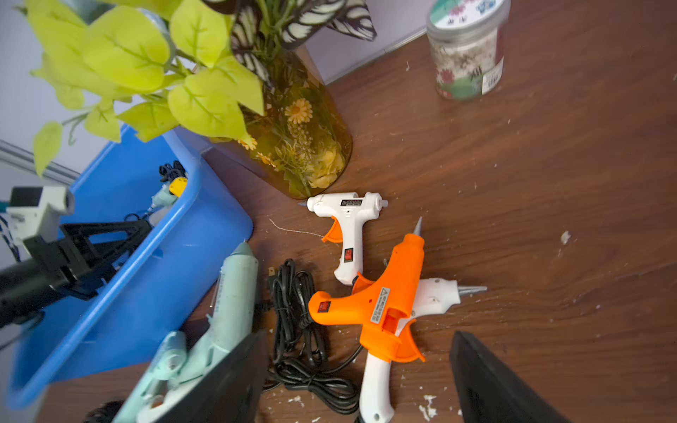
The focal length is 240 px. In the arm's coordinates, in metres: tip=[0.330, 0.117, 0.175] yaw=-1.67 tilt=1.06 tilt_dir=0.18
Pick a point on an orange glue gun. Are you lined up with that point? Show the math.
Orange glue gun: at (388, 293)
Going straight down, the gripper lands at: (432, 358)
Error right in the picture ≈ -0.019 m
Error up in the picture ≈ 0.044 m
Picture right, in the arm's axes = (cos(yaw), sin(yaw)) = (cos(-1.67), sin(-1.67)) = (-0.099, -0.995)
Picture up, in the arm's axes = (-sin(yaw), cos(yaw)) = (0.995, -0.099)
Move = error right · picture right + error up · picture up = -0.019 · (-0.099, -0.995) + 0.044 · (0.995, -0.099) = (0.046, 0.015) m
Target = tip + move = (0.330, 0.117) + (0.046, 0.015) = (0.376, 0.132) m
Distance to move = √(0.046² + 0.015²) = 0.048 m
Lined up (within 0.02 m)? 0.048 ≥ 0.02, so no
